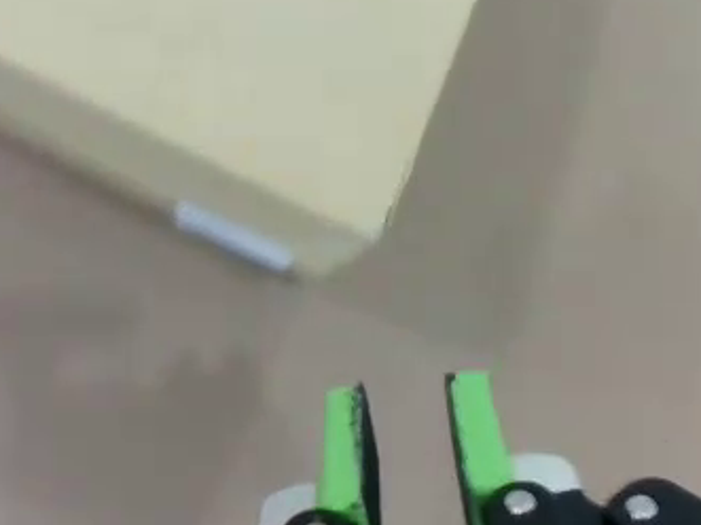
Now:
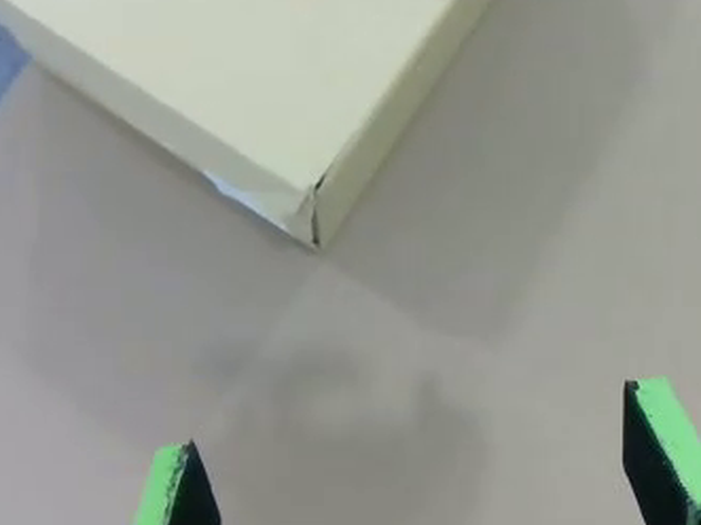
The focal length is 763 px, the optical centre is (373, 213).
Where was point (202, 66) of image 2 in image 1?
[211, 85]
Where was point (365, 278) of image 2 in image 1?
[361, 300]
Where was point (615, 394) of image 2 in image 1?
[621, 378]
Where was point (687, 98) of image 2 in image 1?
[640, 63]
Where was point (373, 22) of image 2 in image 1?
[407, 14]
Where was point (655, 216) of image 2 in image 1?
[631, 190]
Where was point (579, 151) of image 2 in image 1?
[552, 129]
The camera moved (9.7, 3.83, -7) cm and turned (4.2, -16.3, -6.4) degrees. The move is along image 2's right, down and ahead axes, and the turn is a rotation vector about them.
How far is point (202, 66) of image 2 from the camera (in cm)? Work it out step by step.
Same point in image 1: (211, 85)
Lens distortion: small
Corrected for the turn = (211, 85) rotated by (-4.2, 16.3, 6.4) degrees = (442, 139)
Parallax in x = 442 - 202 = 240 px
Pixels from centre = 442 - 373 = 69 px
Depth = (focal length × move right - pixels from centre × move ahead) / parallax = (763 × 9.7 - 69 × (-7)) / 240 = (7401.1 - (-483)) / 240 = 7884.1 / 240 = 32.9 cm
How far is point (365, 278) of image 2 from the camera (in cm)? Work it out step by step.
Same point in image 1: (361, 300)
Lens distortion: small
Corrected for the turn = (361, 300) rotated by (-4.2, 16.3, 6.4) degrees = (570, 372)
Parallax in x = 570 - 365 = 205 px
Pixels from centre = 570 - 373 = 197 px
Depth = (focal length × move right - pixels from centre × move ahead) / parallax = (763 × 9.7 - 197 × (-7)) / 205 = (7401.1 - (-1379)) / 205 = 8780.1 / 205 = 42.8 cm
